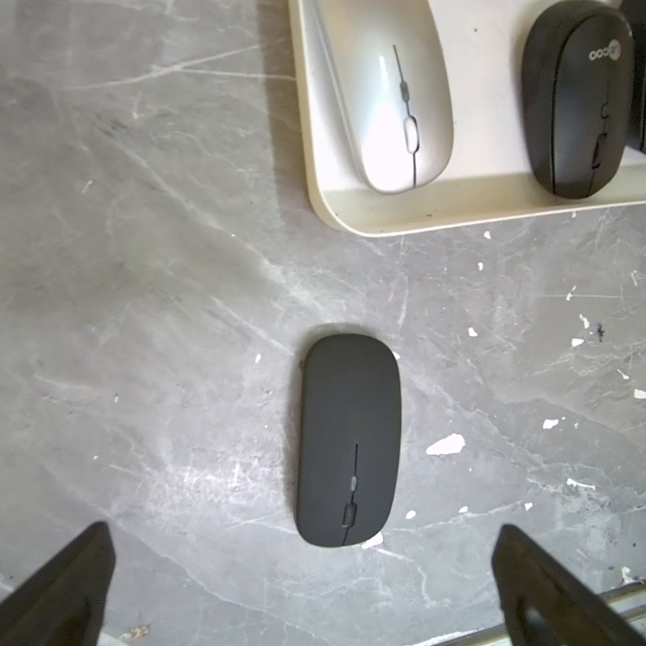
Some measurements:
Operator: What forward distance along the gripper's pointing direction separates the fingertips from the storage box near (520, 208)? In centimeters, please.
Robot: Roughly 18 cm
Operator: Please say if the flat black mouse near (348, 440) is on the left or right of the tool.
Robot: Right
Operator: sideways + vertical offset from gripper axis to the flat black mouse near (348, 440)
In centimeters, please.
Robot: Right 3 cm and down 5 cm
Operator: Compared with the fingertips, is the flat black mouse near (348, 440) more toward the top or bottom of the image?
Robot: Top
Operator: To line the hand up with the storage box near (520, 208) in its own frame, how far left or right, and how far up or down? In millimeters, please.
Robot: Right 135 mm and up 43 mm
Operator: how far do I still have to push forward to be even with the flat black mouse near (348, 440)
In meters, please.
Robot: Roughly 0.09 m
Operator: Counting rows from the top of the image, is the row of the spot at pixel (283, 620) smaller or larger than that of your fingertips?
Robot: Larger
